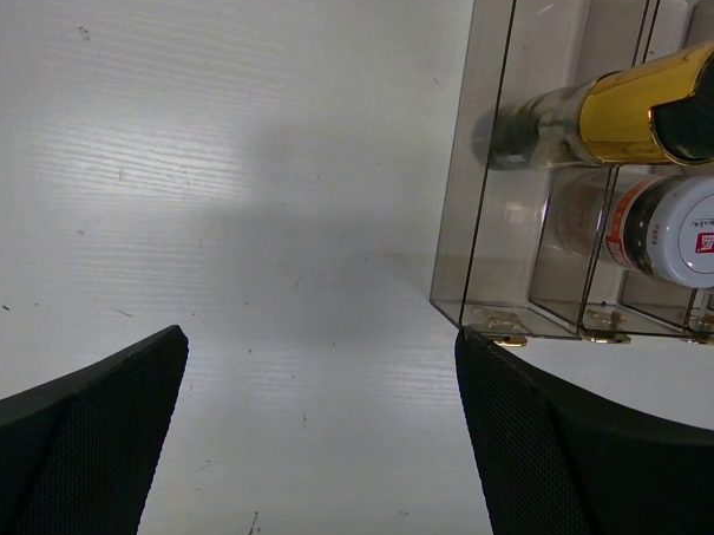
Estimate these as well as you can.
How far past the fingertips, in the pointing direction, is the white-lidded brown jar located at 660,217? Roughly is fine. Don't use digits.
Four inches
What lateral offset separates the white-lidded brown jar located at 660,217 from the gripper's fingertips? Roughly is fine. Don't use digits.
Seven inches to the right
